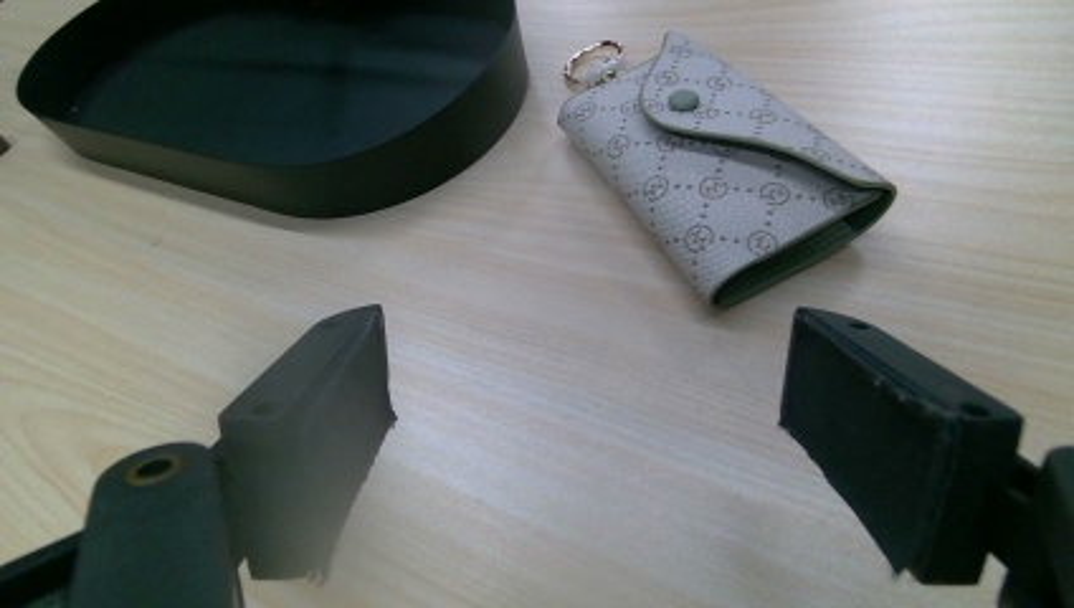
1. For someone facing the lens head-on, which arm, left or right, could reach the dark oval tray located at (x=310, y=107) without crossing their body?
right
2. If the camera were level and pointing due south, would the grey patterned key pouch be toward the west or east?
west
